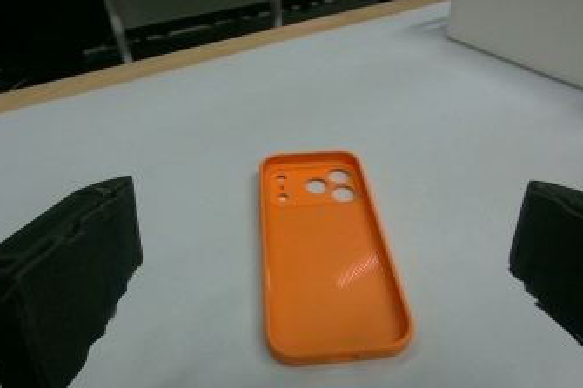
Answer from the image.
Check whether the case measures more than 100 mm from side to side.
(A) Yes
(B) No
B
how far away is the tray at column 557, row 32 from the case at column 331, row 249
(A) 346 mm
(B) 500 mm
(C) 240 mm
A
